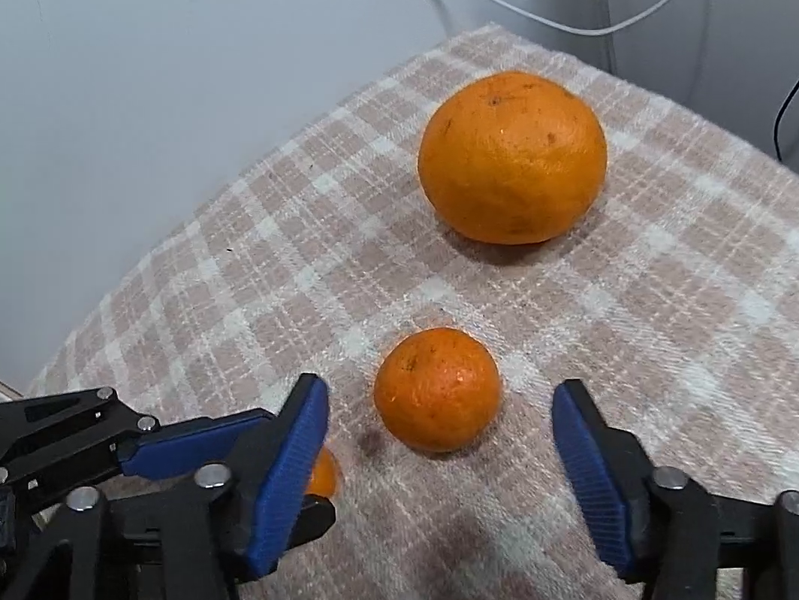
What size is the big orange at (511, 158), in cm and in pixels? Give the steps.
True size: about 6.6 cm
Edge pixels: (450, 97), (575, 222)
Size in pixels = sqrt((575 - 450)^2 + (222 - 97)^2) = 177 px
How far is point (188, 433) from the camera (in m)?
0.134
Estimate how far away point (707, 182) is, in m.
0.176
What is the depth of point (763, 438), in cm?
11.3
